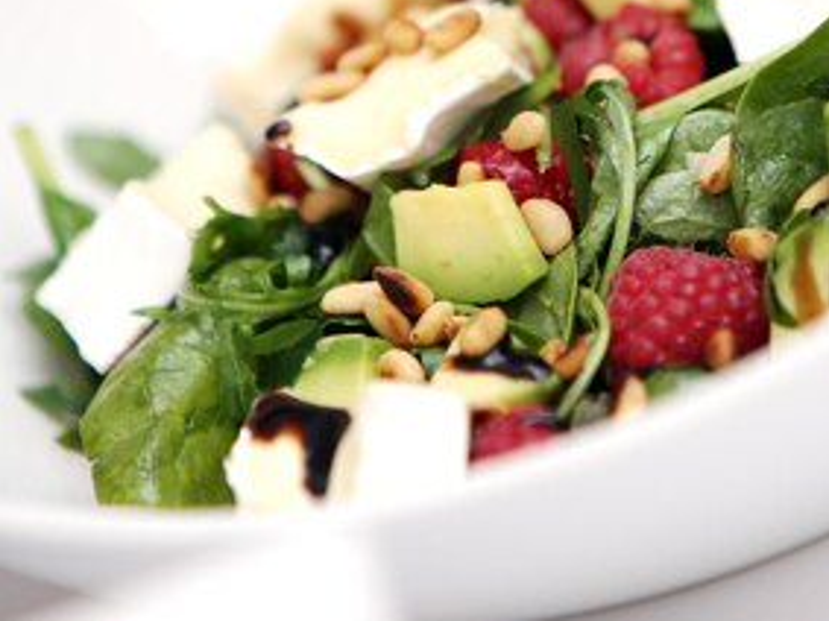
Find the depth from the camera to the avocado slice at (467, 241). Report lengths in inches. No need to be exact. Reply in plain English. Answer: Around 19 in.
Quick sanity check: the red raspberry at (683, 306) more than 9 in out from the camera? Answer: yes
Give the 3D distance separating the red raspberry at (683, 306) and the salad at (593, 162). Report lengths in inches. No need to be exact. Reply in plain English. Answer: About 2 in.
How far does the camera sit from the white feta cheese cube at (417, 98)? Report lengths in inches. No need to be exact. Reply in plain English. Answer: About 20 in from the camera.
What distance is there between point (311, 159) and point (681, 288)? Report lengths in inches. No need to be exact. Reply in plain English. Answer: I'd say 3 in.
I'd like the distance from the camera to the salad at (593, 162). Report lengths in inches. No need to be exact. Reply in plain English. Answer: 19 in from the camera.
